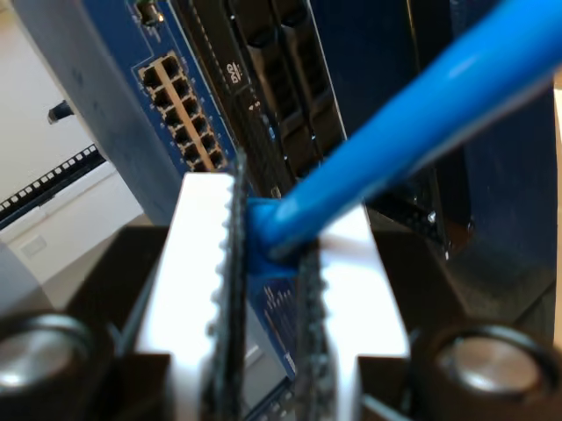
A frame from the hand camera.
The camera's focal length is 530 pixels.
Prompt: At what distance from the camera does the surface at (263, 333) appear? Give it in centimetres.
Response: 43.5

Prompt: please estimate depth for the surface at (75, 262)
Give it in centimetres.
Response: 265.4

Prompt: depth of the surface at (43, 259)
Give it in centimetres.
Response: 259.9

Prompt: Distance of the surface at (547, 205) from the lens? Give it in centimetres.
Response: 50.3

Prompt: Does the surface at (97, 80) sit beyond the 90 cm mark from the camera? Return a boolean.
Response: False

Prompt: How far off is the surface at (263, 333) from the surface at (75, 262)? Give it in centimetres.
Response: 245.0

